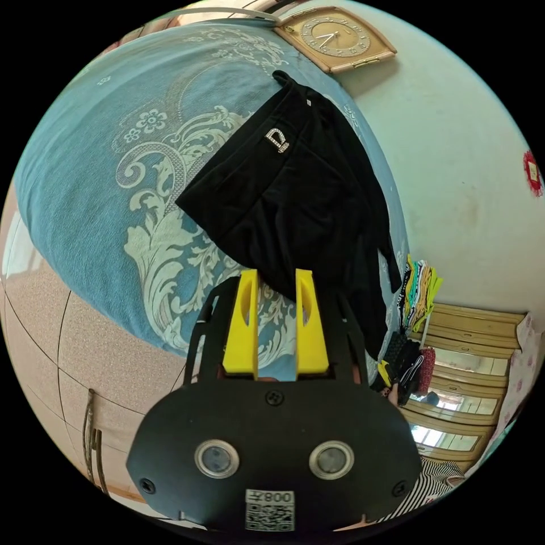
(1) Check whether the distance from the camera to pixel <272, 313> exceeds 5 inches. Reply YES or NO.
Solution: YES
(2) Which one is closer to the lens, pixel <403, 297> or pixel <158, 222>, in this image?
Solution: pixel <158, 222>
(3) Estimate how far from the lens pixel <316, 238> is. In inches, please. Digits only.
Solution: 12.3
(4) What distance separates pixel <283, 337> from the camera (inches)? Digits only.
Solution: 12.0
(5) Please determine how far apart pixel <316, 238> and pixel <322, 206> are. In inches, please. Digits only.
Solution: 3.2
